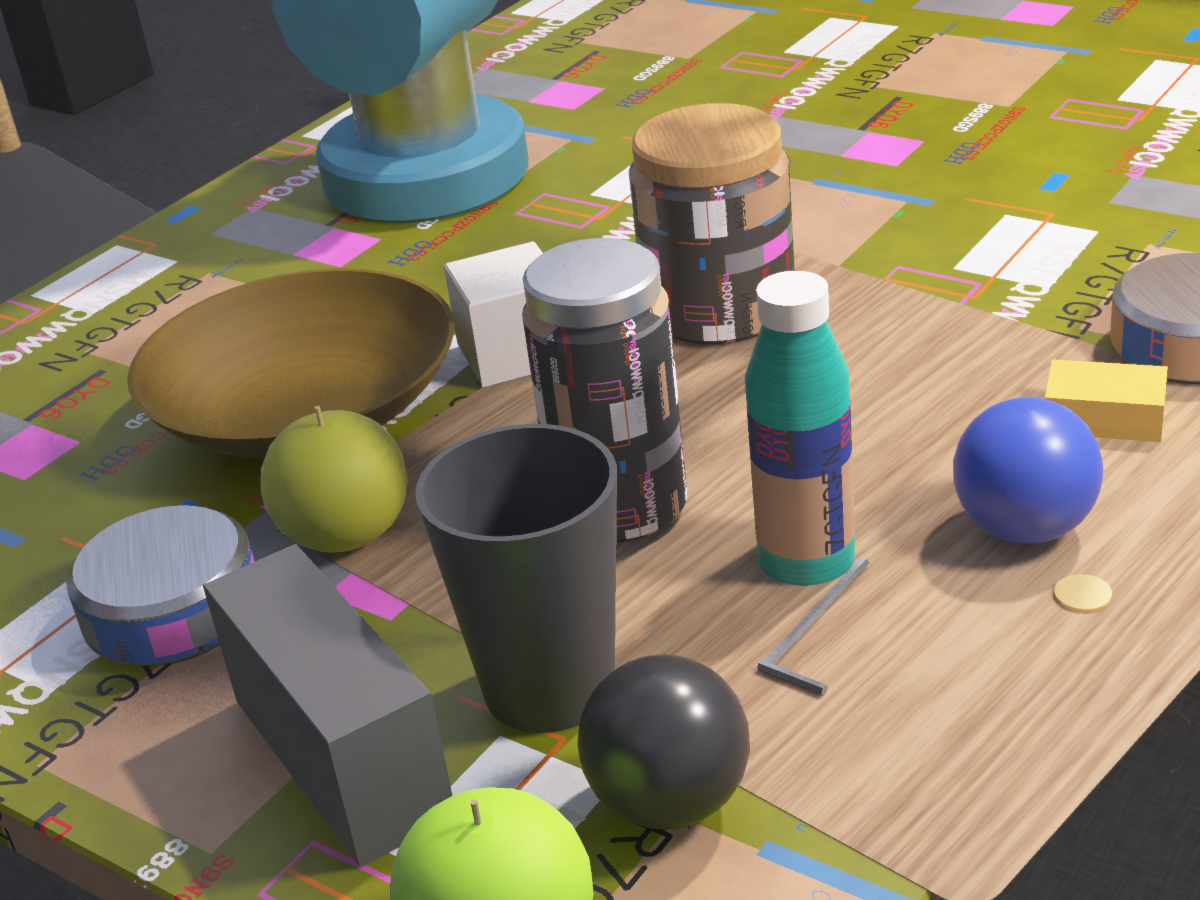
depth to the bottle near 800,435: 76.3 cm
the hex key near 801,629 camera distance: 77.8 cm
the can near 154,583 range from camera: 80.5 cm
range to the spot at 522,410: 95.9 cm
depth reading for the spot at 404,211: 115.9 cm
the block near 491,311 camera depth: 95.8 cm
